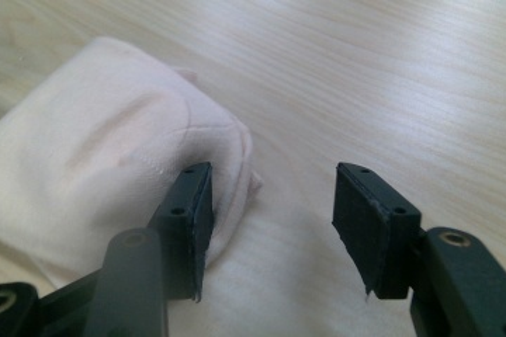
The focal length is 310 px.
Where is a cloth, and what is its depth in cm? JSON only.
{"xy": [62, 180], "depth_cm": 7.7}
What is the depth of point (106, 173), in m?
0.08
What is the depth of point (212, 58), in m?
0.17
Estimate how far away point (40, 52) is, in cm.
16.1
